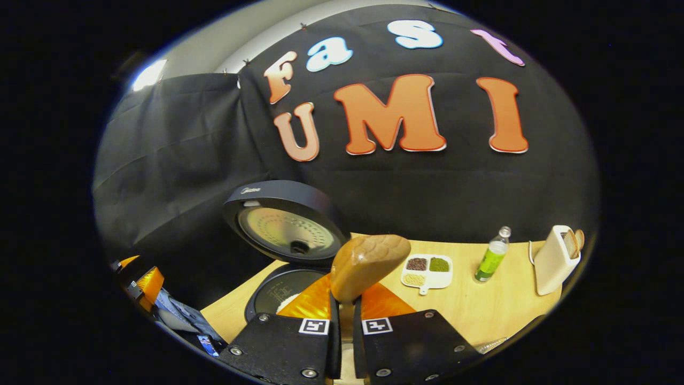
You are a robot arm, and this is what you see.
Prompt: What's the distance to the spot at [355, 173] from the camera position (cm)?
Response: 67 cm.

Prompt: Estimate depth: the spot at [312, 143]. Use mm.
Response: 699 mm.

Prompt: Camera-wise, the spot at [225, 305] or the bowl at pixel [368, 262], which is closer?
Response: The bowl at pixel [368, 262].

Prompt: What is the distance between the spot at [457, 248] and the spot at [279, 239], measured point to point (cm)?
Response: 60 cm.

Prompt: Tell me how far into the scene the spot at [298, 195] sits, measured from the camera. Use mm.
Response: 213 mm.

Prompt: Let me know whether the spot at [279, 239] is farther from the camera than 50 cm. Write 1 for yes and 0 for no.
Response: 0

